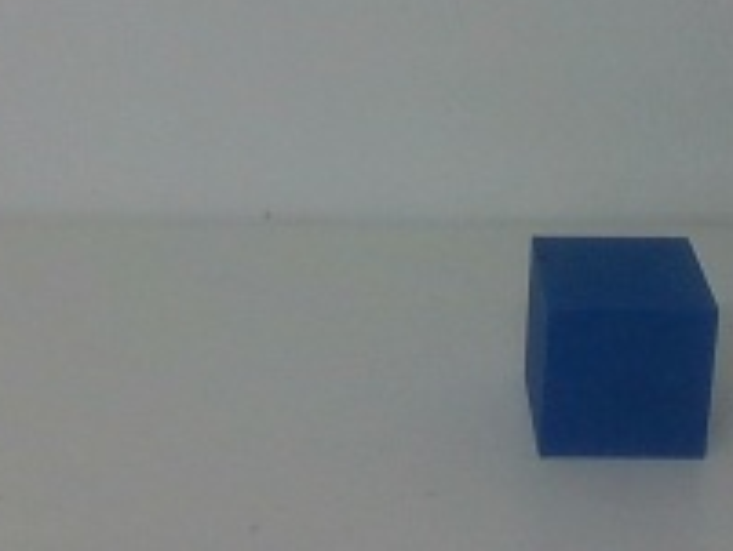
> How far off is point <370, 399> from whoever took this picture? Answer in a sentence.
Point <370, 399> sits about 54.4 cm away.
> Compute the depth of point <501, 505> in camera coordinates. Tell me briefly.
48.7 cm.
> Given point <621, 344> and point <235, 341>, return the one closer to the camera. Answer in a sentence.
Pretty sure it's point <621, 344>.
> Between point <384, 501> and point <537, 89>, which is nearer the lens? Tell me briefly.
Closer: point <384, 501>
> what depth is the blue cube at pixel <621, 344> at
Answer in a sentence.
Its depth is about 48.4 cm.
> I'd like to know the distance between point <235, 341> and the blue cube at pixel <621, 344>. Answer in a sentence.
My estimate is 15.6 cm.
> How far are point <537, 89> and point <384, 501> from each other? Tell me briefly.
Around 21.1 cm.
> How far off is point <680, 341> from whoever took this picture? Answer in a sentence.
That's 48.3 cm.
